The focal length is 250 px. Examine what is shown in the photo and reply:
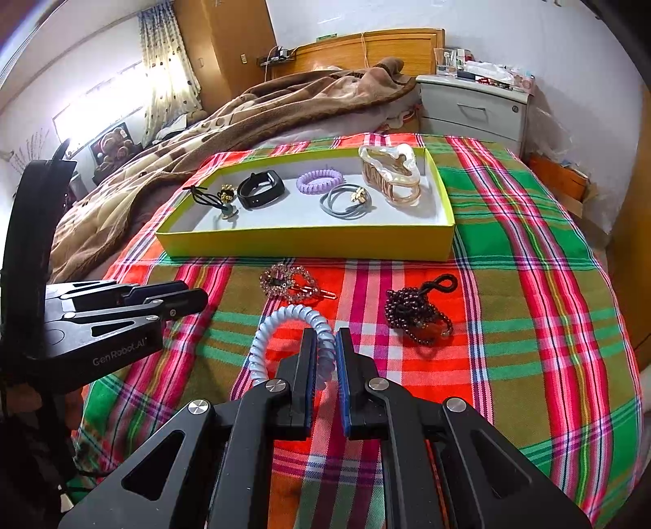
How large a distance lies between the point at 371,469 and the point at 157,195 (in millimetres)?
601

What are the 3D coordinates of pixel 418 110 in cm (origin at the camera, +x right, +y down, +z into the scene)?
(35.9, -61.2, 75.0)

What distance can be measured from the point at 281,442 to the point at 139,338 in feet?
0.288

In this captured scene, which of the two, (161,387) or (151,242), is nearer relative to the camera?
(161,387)

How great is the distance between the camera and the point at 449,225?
145 millimetres

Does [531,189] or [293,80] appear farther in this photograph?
[293,80]

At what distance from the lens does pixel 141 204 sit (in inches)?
17.10

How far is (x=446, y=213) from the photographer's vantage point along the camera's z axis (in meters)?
0.167

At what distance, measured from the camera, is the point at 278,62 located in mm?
1377

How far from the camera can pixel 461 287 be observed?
0.152 m

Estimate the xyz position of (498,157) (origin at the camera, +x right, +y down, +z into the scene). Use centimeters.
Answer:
(25.8, -17.2, 27.4)

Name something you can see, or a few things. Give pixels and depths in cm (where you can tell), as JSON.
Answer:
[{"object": "dark bead bracelet", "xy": [418, 311]}, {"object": "rhinestone clip", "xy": [293, 283], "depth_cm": 17.0}, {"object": "pale blue coil tie", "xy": [280, 325]}, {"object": "yellow-green tray", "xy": [309, 244], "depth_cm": 18.3}]

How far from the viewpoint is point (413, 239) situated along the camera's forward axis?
16.0 centimetres

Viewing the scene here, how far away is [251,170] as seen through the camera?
0.305 metres

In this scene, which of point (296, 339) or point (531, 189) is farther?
point (531, 189)

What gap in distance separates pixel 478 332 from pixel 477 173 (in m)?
0.218

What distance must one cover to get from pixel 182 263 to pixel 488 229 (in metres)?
0.287

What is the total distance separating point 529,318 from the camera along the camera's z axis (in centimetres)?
12.4
